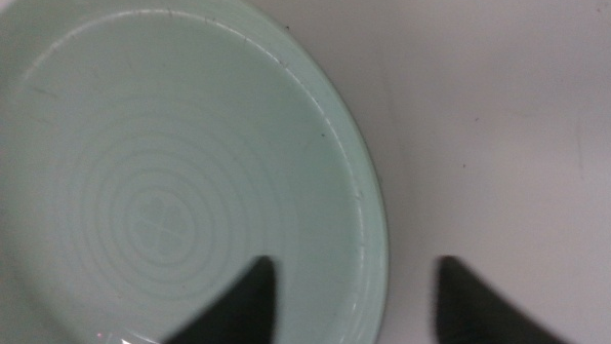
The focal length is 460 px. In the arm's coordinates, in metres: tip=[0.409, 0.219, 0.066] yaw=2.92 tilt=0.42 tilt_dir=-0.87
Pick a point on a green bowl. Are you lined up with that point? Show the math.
Green bowl: pixel (154, 192)
Going straight down, the gripper lands at: (394, 245)
Offset right in the image: about -0.095 m
Offset up in the image: about 0.016 m
Image right, in the arm's axes = (cos(yaw), sin(yaw)) = (cos(2.92), sin(2.92)) = (-0.976, 0.220)
Image up, in the arm's axes = (-sin(yaw), cos(yaw)) = (-0.220, -0.976)
Move = offset right * image right + offset up * image up = -0.095 * (-0.976, 0.220) + 0.016 * (-0.220, -0.976) = (0.089, -0.037) m
New position = tip + move = (0.409, 0.219) + (0.089, -0.037) = (0.498, 0.182) m
Distance to move = sqrt(0.089^2 + (-0.037)^2) = 0.096 m
Lined up (within 0.02 m)? 0.096 >= 0.02, so no
